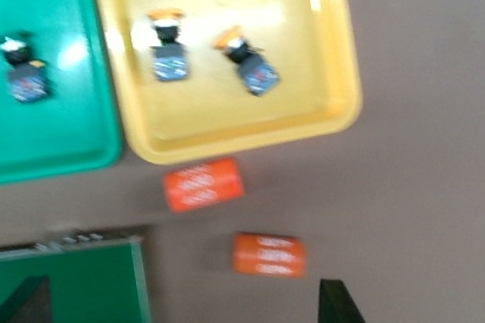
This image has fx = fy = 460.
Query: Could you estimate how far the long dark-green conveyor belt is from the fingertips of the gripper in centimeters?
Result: About 38.2 centimetres straight-line.
